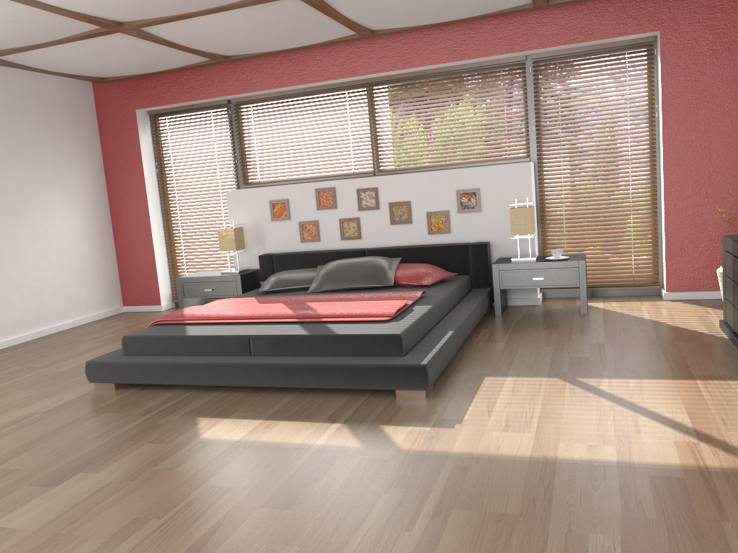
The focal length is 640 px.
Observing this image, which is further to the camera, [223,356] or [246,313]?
[246,313]

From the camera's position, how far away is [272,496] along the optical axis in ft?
7.73

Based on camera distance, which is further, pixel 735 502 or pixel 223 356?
pixel 223 356

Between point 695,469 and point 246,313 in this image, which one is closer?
point 695,469

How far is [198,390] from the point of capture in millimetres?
3777

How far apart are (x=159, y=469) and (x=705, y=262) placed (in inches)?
171

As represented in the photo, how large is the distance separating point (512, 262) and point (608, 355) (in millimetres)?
1434

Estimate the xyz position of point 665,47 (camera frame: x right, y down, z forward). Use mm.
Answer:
(2276, -1762, 4906)

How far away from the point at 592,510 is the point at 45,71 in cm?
566

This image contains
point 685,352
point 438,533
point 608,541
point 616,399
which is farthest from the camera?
point 685,352

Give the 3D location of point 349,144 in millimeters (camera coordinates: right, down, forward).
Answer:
(-182, -1262, 6098)

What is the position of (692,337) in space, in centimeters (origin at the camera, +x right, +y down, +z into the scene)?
(203, 38, 400)

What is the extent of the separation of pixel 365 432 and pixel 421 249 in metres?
2.79

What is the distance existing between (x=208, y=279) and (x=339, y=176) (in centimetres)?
158

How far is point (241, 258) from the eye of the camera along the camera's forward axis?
20.6 ft

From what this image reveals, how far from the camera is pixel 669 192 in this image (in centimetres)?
506

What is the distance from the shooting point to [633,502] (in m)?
2.09

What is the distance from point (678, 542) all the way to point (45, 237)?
5850mm

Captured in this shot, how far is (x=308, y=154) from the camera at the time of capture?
244 inches

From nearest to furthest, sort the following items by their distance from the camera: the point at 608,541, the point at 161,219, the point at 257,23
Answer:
the point at 608,541 < the point at 257,23 < the point at 161,219

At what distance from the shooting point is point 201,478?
8.41 ft

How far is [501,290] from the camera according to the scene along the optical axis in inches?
204

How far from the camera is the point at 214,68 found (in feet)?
20.3
